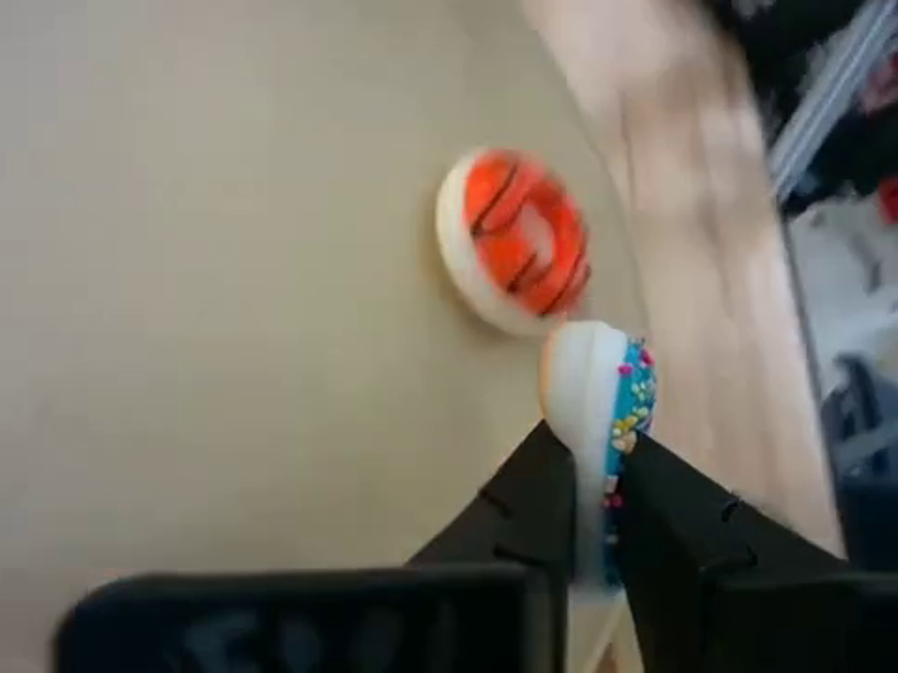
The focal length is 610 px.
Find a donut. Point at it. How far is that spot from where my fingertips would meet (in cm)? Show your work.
Where the fingertips would meet: pixel (598, 449), depth ≈ 11.0 cm
Donut: pixel (597, 363), depth ≈ 9.6 cm
Forward = object depth - fingertip depth = 9.6 - 11.0 = -1.4 cm
Right of the fingertips ≈ -0.1 cm
Down from the fingertips ≈ -1.6 cm
Total distance = √(forward² + right² + down²) = √((-1.4)² + (-0.1)² + (-1.6)²) = 2.1 cm
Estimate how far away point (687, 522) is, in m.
0.069
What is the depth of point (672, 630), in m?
0.069
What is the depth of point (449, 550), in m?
0.062
